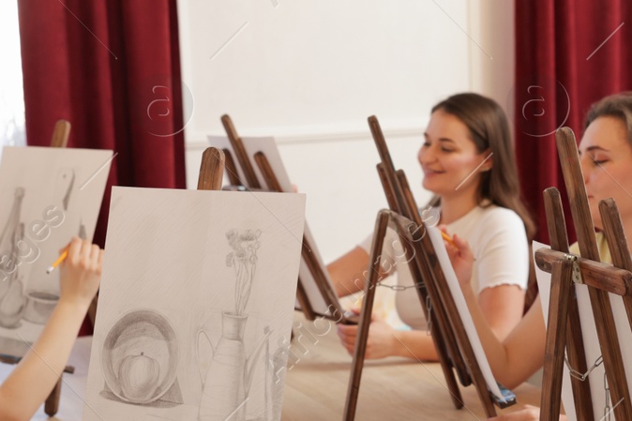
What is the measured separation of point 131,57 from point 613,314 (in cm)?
255

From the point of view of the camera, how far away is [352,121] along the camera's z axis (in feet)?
13.9

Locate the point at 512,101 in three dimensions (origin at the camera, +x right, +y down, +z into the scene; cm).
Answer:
(76, -42, 449)

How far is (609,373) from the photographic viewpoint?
1557mm

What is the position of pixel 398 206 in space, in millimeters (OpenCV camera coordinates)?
(153, -6, 2143)

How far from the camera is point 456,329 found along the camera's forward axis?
6.84 feet

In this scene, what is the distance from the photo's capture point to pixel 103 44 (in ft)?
12.3

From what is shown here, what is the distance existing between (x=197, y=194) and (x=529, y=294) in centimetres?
302

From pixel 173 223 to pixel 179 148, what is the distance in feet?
7.82

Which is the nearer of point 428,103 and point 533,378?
point 533,378

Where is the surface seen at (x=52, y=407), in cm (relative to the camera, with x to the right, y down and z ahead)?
(-56, 41, 241)

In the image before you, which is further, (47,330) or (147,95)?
(147,95)

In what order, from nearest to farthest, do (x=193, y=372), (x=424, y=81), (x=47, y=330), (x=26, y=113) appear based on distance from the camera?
(x=193, y=372) < (x=47, y=330) < (x=26, y=113) < (x=424, y=81)

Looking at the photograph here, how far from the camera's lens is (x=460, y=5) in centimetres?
441

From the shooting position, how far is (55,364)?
2247 mm

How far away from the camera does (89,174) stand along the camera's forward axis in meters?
2.41

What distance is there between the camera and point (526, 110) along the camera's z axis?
4.45 meters

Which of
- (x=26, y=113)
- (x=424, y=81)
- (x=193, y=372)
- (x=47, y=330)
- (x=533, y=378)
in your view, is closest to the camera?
(x=193, y=372)

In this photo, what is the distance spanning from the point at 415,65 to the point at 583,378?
9.22 feet

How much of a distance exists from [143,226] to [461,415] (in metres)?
0.95

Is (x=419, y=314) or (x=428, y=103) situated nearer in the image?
(x=419, y=314)

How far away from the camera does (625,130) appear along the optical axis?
2.32 metres

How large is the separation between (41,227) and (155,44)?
58.8 inches
